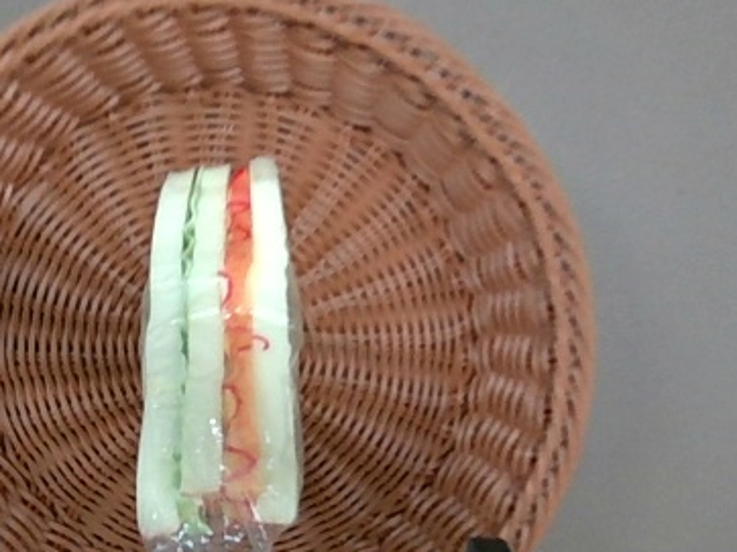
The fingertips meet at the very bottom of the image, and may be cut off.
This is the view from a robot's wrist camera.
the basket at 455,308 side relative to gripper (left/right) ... Right
